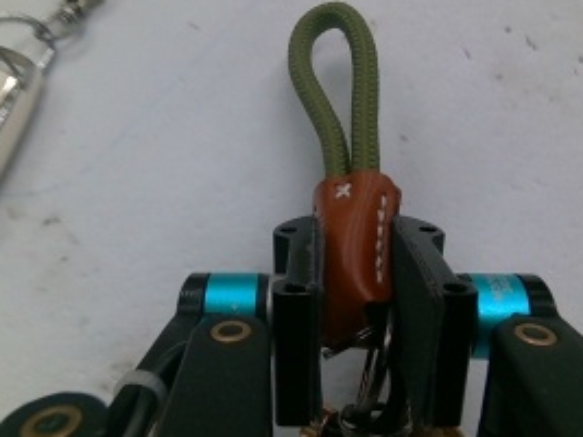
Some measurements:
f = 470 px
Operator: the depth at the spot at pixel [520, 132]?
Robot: 139 mm
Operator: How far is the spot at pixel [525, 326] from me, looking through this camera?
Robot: 71 mm
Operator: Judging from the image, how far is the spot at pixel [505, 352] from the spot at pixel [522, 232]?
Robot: 70 mm
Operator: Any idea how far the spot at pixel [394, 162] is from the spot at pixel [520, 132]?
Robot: 39 mm
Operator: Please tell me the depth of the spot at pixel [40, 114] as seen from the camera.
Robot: 165 mm
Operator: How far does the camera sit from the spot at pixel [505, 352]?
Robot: 66 mm
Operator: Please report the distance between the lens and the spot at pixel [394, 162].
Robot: 140 mm
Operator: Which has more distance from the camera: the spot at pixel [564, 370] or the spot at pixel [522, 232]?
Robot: the spot at pixel [522, 232]
